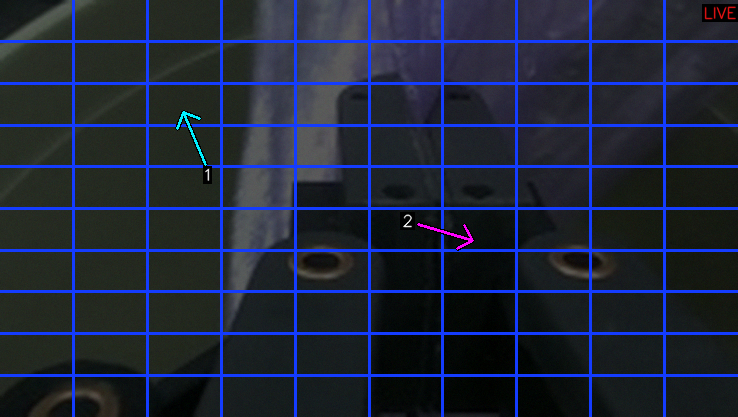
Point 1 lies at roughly 22.6cm from the camera.
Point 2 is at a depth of 8.7cm.
